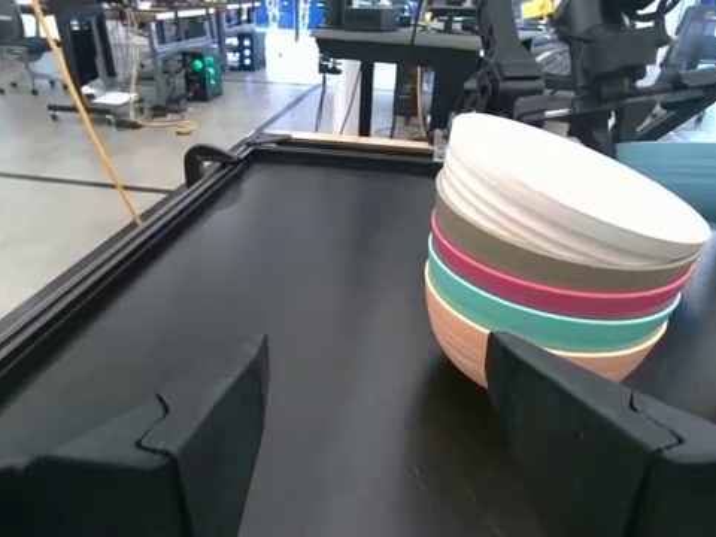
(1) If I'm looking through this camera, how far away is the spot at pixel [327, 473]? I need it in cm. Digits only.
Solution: 27.6
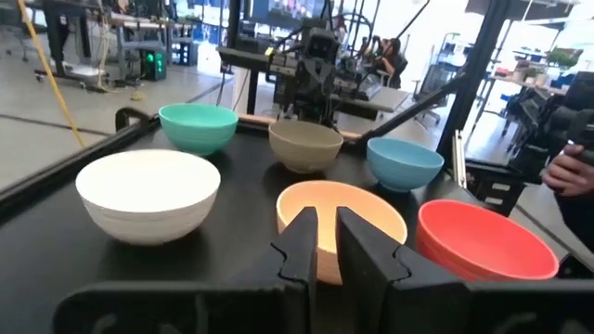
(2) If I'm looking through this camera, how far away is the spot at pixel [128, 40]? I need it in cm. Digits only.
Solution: 386.5
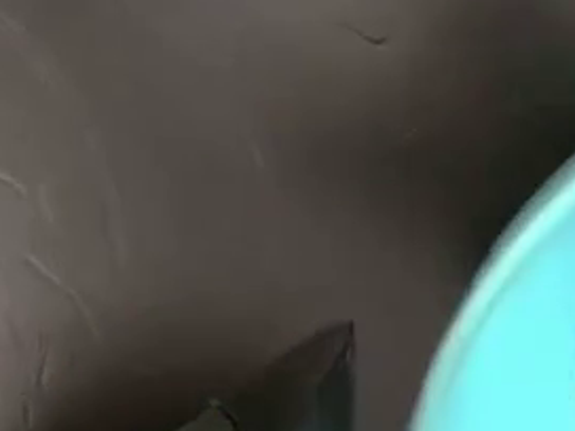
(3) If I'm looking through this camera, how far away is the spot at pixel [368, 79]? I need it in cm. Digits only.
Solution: 15.1
